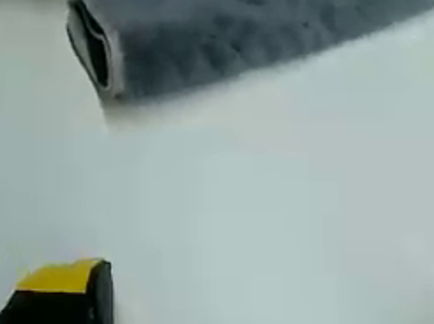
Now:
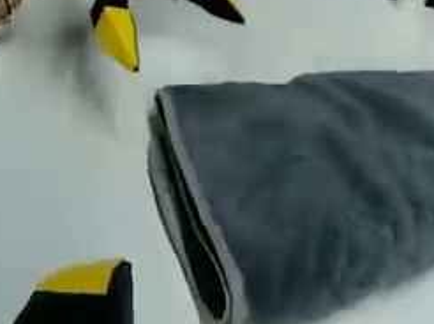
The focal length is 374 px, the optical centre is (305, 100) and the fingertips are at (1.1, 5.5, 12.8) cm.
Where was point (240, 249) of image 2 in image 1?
[133, 42]
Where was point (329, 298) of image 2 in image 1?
[215, 69]
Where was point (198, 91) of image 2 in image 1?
out of view
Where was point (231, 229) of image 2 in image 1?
[125, 31]
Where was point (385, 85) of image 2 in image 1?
out of view
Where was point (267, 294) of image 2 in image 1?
[159, 70]
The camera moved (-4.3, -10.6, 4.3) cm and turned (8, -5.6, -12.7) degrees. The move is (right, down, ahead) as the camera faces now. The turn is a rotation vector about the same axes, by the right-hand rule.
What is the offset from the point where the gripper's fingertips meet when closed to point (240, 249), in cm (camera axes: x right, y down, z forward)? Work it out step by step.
Match in image 1: (133, 42)
Lens distortion: too large to triangulate
Depth ≈ 18.3 cm
Right of the camera ≈ -3.4 cm
Down from the camera ≈ 7.8 cm
Offset = (right, down, depth) - fingertips = (-3.4, 7.8, 18.3) - (1.1, 5.5, 12.8) = (-4.5, 2.3, 5.5) cm
Between the fingers? no
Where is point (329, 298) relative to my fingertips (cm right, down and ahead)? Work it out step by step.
Match in image 1: (215, 69)
Lens distortion: too large to triangulate
Depth ≈ 17.8 cm
Right of the camera ≈ 1.2 cm
Down from the camera ≈ 10.6 cm
Offset = (right, down, depth) - fingertips = (1.2, 10.6, 17.8) - (1.1, 5.5, 12.8) = (0.1, 5.1, 5.0) cm
Between the fingers? no
